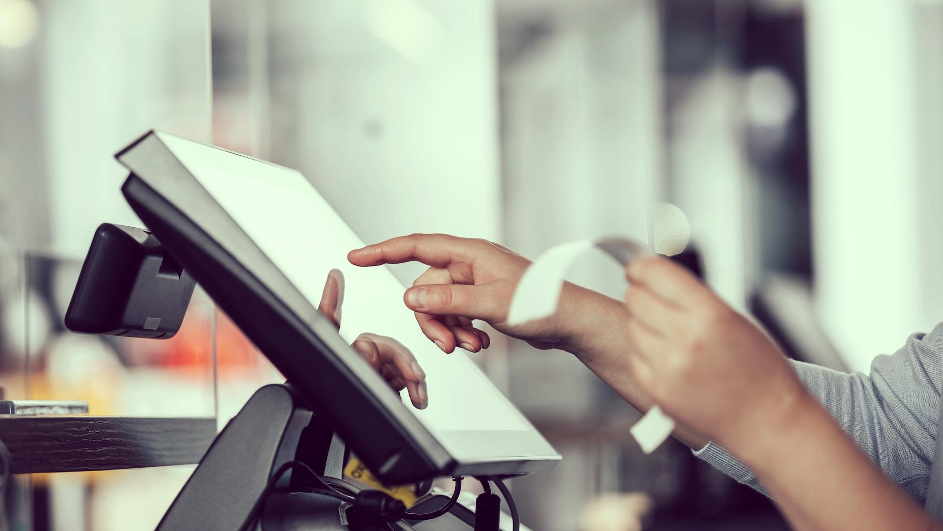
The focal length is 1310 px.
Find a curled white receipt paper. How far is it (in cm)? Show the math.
Position in the image: (547, 300)
Opposite edges: (547, 250), (660, 443)
Apparent span = sqrt((660 - 547)**2 + (443 - 250)**2) = 224 px
True span ~ 12.8 cm
Depth = focal length * true span / apparent span = 1310 * 12.8 / 224 = 74.9 cm
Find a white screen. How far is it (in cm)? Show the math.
Position in the image: (365, 288)
Opposite edges: (161, 135), (554, 453)
Apparent span = sqrt((554 - 161)**2 + (453 - 135)**2) = 506 px
True span ~ 35.8 cm
Depth = focal length * true span / apparent span = 1310 * 35.8 / 506 = 92.7 cm
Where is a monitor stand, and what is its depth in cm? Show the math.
Position in the image: (255, 468)
Opposite edges: (156, 528), (343, 445)
Apparent span = sqrt((343 - 156)**2 + (528 - 445)**2) = 205 px
True span ~ 13.0 cm
Depth = focal length * true span / apparent span = 1310 * 13.0 / 205 = 83.1 cm
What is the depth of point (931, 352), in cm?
108.9
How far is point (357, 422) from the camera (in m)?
0.787
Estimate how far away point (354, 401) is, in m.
0.783
